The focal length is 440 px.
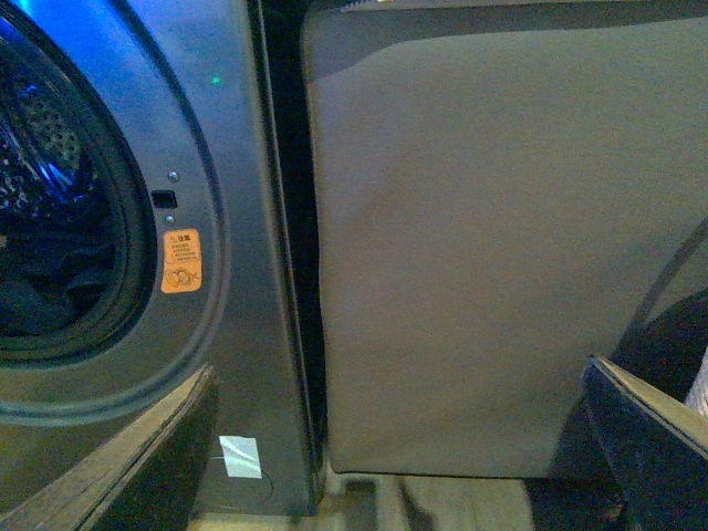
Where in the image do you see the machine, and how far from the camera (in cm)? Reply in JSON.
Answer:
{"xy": [222, 167], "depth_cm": 30.2}

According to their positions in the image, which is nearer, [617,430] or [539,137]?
[617,430]

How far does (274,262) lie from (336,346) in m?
0.12

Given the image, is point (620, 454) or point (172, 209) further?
point (172, 209)

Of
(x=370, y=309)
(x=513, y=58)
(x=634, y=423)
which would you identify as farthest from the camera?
(x=370, y=309)

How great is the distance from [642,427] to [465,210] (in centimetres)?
24.9

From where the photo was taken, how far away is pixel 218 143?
29.3 centimetres

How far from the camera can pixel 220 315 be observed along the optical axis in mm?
372

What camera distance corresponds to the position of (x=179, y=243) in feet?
1.11

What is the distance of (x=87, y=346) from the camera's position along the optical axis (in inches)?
16.56

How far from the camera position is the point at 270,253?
0.33 meters

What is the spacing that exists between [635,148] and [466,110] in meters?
0.11

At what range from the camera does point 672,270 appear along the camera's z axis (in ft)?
1.08

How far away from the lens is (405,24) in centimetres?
25.7

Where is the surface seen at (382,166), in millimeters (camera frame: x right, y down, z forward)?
(19, -73, 306)

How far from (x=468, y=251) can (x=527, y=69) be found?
130 millimetres

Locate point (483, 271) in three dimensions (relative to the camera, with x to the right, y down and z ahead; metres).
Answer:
(0.101, 0.001, 0.345)

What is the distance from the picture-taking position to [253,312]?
36.4 cm
